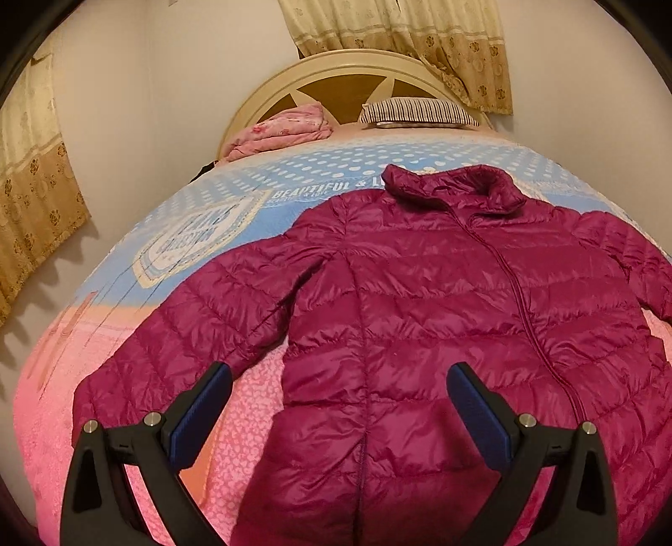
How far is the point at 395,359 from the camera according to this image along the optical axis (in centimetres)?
16.4

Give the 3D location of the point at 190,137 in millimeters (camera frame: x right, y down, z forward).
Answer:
(-1119, -1156, 1485)

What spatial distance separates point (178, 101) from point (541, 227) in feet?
7.34

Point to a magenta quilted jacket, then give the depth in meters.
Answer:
(441, 303), 0.200 meters

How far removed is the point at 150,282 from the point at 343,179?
0.45 meters

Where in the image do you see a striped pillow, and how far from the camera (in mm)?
(420,111), 1061 mm

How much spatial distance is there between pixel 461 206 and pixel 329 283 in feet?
0.85

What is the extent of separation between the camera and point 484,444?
2.60 inches

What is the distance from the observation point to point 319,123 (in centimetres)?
111.9

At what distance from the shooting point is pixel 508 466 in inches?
1.95

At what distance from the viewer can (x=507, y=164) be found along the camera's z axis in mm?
558

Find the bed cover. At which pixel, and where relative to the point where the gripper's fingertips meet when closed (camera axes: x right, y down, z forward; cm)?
(125, 318), offset (-32.3, 1.1, 16.6)

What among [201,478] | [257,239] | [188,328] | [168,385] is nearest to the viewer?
[201,478]

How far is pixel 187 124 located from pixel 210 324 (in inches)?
78.88

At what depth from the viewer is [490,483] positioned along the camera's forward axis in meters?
0.09

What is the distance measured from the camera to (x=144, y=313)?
29.8 cm

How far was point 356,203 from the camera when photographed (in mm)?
349

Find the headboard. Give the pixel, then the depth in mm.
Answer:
[348, 80], 1200 mm

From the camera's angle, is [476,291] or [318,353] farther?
[476,291]

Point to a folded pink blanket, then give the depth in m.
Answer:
(281, 130), 1.091 m

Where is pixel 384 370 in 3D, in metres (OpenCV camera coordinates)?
(0.031, 0.052, 0.160)

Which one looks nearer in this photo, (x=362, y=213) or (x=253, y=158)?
(x=362, y=213)
